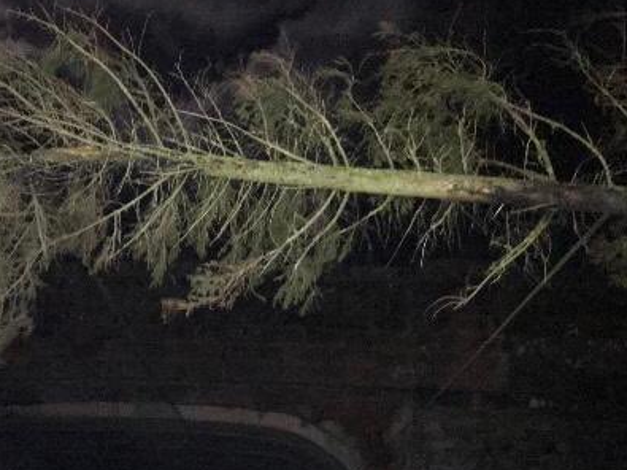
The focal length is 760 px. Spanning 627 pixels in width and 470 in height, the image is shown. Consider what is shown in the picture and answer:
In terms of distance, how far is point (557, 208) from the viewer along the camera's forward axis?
4.95 metres

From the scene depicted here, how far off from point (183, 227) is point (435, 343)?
19.9 ft

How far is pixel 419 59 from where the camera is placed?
211 inches

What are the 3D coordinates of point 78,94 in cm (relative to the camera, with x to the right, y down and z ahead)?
(-153, -92, 478)

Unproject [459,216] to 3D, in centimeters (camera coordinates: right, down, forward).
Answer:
(107, -14, 589)

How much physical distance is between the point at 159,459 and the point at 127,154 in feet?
26.8

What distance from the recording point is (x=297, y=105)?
510cm

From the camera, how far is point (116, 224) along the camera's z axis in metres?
5.14

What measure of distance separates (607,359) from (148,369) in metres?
6.24

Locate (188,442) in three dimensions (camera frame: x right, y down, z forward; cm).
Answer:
(-189, 314, 1127)

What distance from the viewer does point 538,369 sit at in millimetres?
10648

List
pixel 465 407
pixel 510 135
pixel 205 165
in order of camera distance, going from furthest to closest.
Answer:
pixel 465 407
pixel 510 135
pixel 205 165

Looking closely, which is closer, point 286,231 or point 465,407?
point 286,231

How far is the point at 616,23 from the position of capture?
19.8ft

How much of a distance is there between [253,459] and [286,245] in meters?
7.16

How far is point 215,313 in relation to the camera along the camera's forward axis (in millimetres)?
11083

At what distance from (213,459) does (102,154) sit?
7986 mm

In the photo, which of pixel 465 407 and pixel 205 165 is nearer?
pixel 205 165

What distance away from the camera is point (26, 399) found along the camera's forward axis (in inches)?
426

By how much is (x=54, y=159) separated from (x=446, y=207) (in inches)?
107

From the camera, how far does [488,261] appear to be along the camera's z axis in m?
11.6

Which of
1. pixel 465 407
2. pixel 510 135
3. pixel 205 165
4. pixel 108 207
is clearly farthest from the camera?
pixel 465 407

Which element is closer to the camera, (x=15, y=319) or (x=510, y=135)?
(x=15, y=319)
